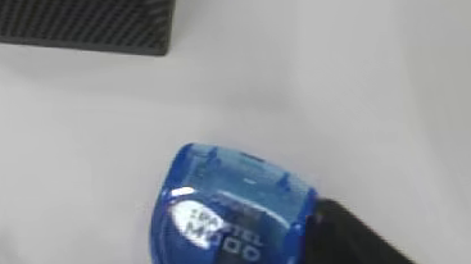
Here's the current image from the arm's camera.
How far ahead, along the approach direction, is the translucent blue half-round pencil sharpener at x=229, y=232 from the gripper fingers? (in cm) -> Approx. 2.2 cm
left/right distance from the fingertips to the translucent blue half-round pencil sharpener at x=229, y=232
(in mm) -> Right by 22 mm
